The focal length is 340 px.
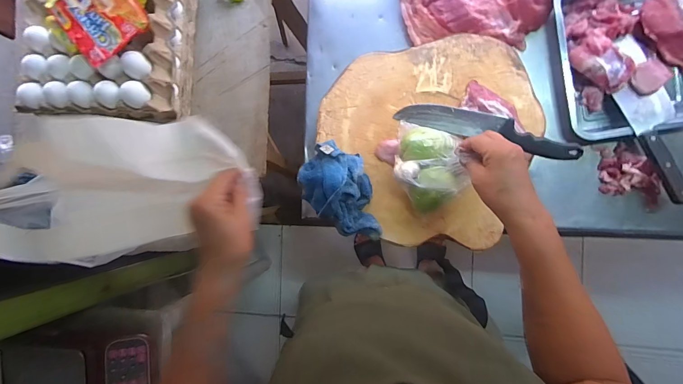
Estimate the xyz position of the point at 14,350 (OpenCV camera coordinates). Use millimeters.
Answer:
(-719, 348, 744)

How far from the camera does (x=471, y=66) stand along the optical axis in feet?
2.078

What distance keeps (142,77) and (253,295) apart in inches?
38.81

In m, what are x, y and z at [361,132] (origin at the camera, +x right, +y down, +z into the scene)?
(0.039, -0.115, 0.655)

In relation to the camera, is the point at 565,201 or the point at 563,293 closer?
the point at 563,293

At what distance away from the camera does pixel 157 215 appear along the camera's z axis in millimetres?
420

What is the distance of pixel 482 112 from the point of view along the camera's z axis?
2.011 feet

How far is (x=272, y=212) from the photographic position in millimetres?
1374

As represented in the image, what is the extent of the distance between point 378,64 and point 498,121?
247 millimetres

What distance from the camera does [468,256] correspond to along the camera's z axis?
1.345m

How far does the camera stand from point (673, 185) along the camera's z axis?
607 mm

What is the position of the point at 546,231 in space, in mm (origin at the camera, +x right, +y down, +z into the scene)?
(242, 47, 398)

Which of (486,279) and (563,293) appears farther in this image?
(486,279)

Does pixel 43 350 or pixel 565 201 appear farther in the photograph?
pixel 43 350

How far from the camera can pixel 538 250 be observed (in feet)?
1.304

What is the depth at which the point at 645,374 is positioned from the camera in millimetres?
1340

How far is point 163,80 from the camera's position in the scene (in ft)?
1.867

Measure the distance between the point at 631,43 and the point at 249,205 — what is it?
0.796 meters

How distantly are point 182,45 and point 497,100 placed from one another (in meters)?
0.576

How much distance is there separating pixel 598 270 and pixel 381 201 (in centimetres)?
128.5

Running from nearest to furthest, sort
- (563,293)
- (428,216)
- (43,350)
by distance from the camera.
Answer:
(563,293) < (428,216) < (43,350)

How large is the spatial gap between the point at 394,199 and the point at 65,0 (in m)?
0.628

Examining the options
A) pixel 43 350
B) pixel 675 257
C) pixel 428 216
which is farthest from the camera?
pixel 675 257
